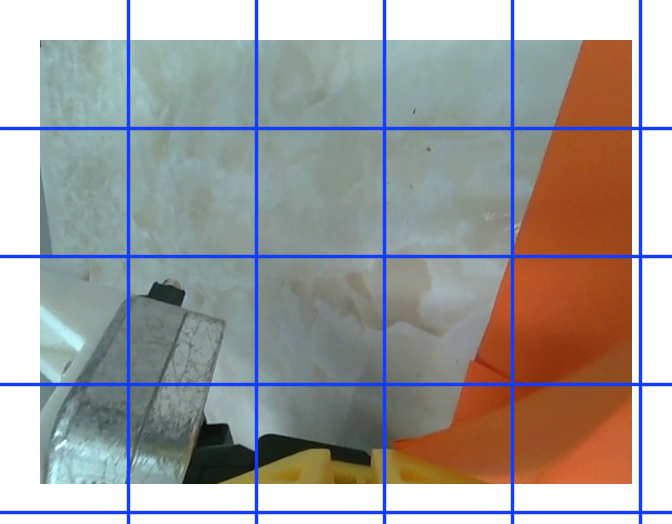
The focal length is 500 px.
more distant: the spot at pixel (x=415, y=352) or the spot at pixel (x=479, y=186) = spot at pixel (x=415, y=352)
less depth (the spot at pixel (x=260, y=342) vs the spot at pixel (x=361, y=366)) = spot at pixel (x=361, y=366)
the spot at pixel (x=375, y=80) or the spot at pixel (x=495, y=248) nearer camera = spot at pixel (x=495, y=248)
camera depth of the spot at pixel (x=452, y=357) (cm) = 15
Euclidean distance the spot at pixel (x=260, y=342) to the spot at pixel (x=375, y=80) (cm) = 13
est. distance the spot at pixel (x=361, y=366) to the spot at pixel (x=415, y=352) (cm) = 3
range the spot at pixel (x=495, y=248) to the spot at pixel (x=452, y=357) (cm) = 4
